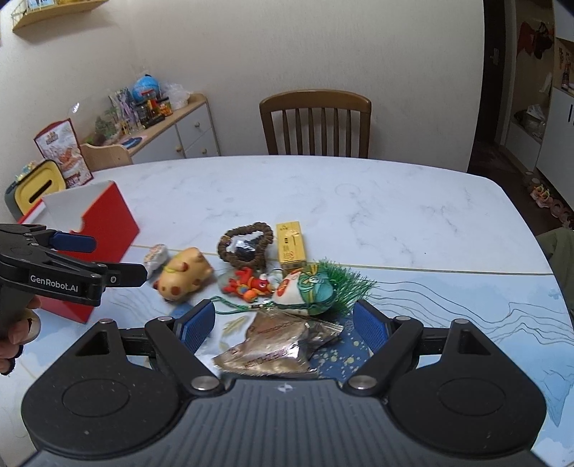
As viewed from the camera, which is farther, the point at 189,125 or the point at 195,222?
the point at 189,125

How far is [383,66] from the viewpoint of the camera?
2.877 ft

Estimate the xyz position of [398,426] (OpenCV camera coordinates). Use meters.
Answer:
(0.023, 0.038, 0.041)

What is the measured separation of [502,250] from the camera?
30.5 cm

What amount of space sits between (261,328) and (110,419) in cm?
21.7

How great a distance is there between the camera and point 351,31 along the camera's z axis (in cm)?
80.3

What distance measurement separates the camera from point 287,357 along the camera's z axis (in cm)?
20.9

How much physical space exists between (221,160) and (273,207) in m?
0.25

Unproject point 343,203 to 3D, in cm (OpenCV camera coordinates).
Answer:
(9.5, -5.9, 42.5)

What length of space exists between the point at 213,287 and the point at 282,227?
0.387 ft

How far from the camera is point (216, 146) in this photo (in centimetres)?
126.2

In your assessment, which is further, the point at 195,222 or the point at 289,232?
the point at 195,222

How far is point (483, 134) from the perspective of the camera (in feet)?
7.12

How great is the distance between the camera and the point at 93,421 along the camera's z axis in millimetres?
35

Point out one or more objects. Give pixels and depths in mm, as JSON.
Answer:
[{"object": "foil packet", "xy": [280, 347], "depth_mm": 217}]

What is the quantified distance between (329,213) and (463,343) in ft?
1.13

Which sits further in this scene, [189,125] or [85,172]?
[189,125]

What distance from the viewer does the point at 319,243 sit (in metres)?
0.36
